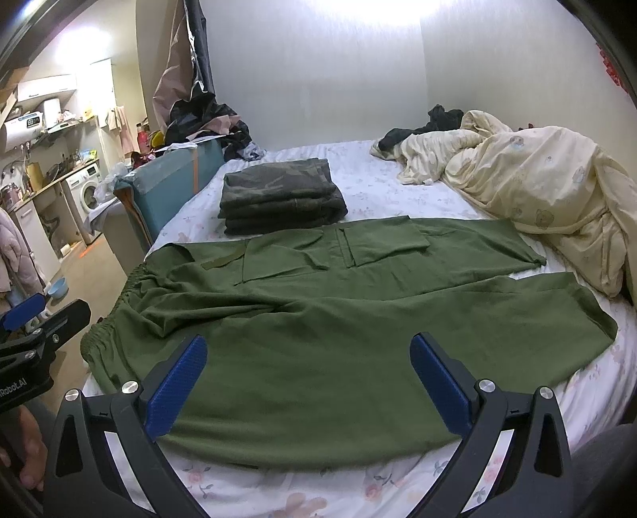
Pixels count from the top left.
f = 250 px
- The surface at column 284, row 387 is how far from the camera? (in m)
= 0.262
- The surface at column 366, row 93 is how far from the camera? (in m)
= 1.392
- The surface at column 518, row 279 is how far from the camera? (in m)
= 0.328
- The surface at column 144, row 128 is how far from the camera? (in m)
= 2.571
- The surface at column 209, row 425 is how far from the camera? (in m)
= 0.221
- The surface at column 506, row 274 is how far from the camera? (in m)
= 0.369
